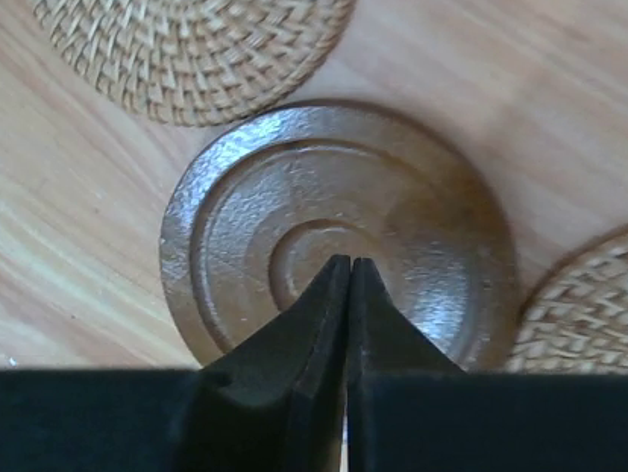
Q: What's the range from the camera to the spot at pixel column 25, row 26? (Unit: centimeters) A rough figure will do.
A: Roughly 18 cm.
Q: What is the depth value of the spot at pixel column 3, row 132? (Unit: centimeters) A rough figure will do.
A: Roughly 20 cm.
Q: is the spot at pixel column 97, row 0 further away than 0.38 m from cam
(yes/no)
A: No.
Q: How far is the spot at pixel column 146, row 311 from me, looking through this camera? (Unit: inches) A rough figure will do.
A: Roughly 8 in.
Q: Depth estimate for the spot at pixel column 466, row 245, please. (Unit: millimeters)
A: Roughly 162 mm.
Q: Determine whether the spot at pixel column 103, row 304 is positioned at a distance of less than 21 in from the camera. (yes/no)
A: Yes.
